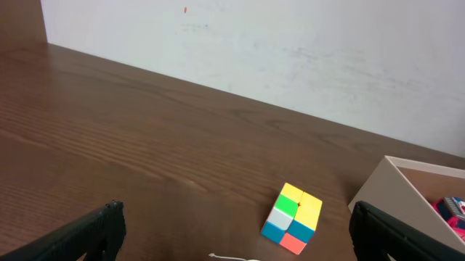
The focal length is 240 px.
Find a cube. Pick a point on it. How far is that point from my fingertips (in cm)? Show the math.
Where the fingertips would meet: pixel (231, 214), depth ≈ 9.5 cm
Cube: pixel (289, 227), depth ≈ 26.0 cm
Ahead = object depth − fingertip depth = 26.0 − 9.5 = 16.5 cm
Right of the fingertips ≈ 6.2 cm
Down from the fingertips ≈ 7.3 cm
Total distance = √(ahead² + right² + down²) = √(16.5² + 6.2² + 7.3²) = 19.1 cm
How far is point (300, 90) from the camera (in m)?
0.594
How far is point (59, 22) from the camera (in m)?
0.599
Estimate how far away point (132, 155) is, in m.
0.346
